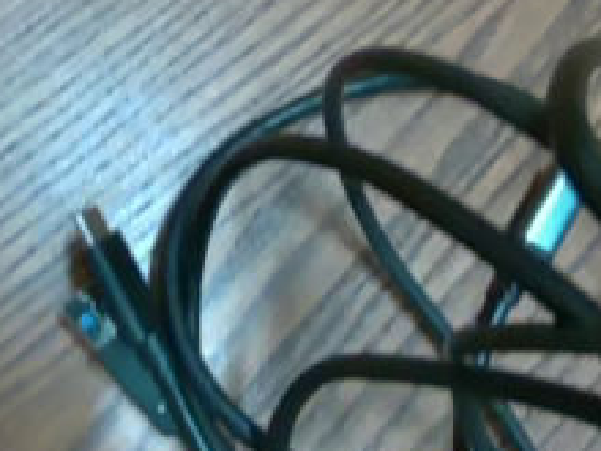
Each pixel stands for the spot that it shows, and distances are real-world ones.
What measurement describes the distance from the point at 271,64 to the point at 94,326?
0.077m

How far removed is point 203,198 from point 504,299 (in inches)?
3.02

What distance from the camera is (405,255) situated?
8.73 inches

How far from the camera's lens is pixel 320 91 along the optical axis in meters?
0.220

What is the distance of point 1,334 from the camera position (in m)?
0.194

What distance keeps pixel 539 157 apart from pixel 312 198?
0.060 meters

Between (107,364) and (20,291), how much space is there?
2.6cm

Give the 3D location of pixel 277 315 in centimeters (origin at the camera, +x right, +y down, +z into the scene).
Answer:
(-0.6, 2.1, 21.1)

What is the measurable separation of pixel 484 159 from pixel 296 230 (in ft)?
0.170

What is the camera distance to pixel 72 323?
19.9 centimetres

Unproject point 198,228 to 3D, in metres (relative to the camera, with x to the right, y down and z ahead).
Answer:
(-0.024, 0.001, 0.207)

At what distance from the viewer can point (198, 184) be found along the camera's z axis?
208 mm

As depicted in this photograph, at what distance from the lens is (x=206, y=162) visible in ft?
0.691

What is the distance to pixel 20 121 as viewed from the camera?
0.201 meters

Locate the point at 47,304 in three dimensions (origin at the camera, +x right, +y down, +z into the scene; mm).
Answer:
(-58, 18, 198)

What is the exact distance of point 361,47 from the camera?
0.739 ft

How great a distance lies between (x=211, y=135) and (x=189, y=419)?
2.64 inches

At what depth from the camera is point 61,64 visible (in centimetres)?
20.5
